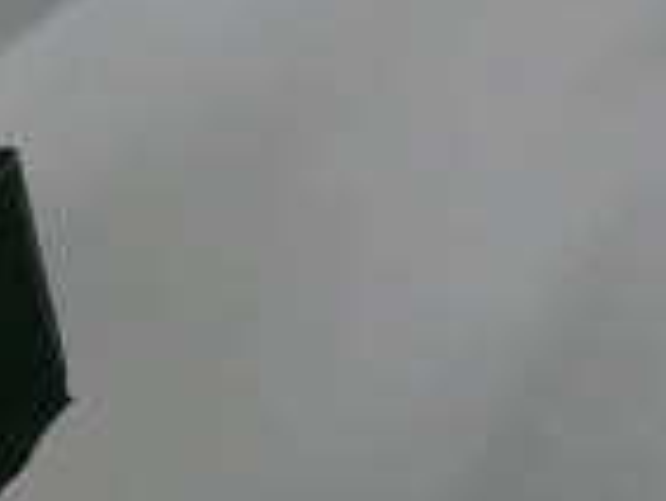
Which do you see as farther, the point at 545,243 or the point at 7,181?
the point at 545,243

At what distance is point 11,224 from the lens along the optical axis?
3.49 inches

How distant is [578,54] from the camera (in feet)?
0.685

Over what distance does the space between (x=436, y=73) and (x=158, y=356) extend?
3.11 inches

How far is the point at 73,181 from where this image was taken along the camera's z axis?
20.9 cm

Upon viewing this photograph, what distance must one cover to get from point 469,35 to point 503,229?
0.156 ft

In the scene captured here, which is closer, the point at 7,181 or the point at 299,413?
the point at 7,181

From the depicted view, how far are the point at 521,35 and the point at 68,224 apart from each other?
98mm

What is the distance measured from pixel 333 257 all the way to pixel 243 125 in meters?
0.036

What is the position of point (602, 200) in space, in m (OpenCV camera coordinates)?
(0.052, -0.010, 0.192)

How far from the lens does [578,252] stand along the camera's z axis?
7.35 inches

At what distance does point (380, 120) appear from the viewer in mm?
207

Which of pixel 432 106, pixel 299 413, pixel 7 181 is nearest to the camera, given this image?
pixel 7 181

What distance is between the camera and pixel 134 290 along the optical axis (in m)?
0.195

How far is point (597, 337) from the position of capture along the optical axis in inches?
7.02

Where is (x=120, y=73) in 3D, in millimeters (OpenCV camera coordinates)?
(-42, -36, 221)

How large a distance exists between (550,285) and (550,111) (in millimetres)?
40

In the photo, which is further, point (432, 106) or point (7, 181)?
point (432, 106)

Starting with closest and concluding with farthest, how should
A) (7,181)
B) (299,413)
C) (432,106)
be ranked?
(7,181)
(299,413)
(432,106)

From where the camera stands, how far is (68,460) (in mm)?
181

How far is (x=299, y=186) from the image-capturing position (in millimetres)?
202

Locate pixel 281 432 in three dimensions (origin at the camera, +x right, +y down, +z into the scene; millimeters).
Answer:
(-8, 31, 178)

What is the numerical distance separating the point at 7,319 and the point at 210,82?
5.34 inches
